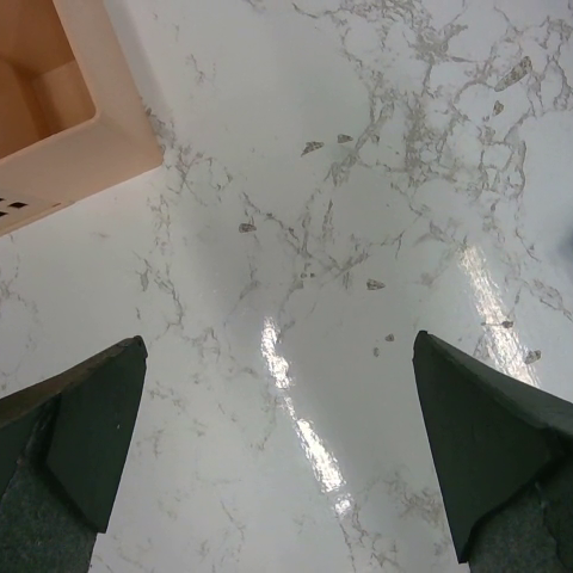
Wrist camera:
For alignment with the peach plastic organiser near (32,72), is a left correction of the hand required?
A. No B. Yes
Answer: B
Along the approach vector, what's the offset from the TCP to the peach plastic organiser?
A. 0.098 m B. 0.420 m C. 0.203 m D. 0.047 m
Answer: C
